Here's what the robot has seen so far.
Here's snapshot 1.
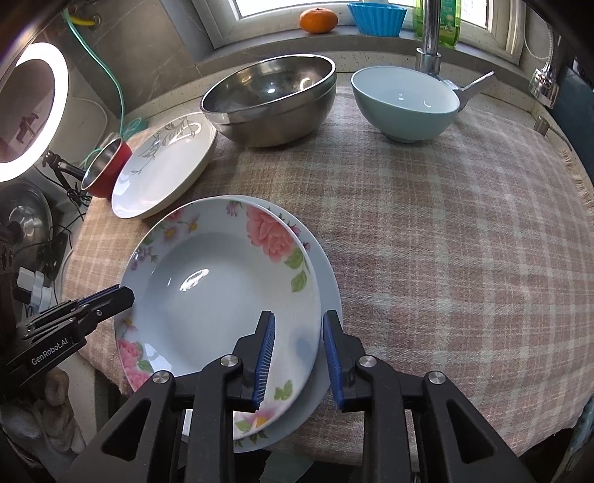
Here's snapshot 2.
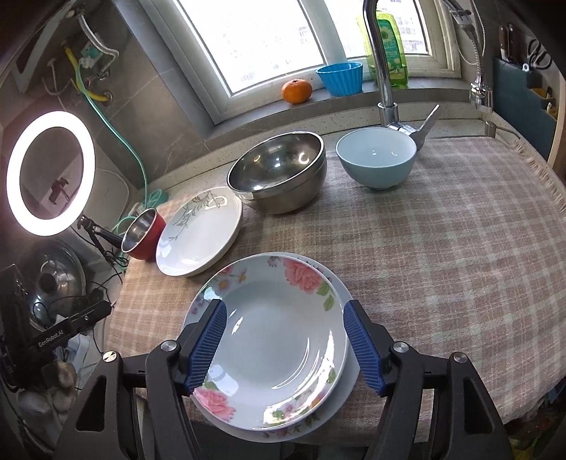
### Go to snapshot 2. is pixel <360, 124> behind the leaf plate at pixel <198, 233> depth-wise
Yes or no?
Yes

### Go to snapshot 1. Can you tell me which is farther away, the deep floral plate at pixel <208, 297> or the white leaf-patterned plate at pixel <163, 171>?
The white leaf-patterned plate

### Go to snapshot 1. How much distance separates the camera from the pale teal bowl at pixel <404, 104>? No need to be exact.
18 centimetres

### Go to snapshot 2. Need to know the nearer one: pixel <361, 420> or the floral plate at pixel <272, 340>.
Pixel <361, 420>

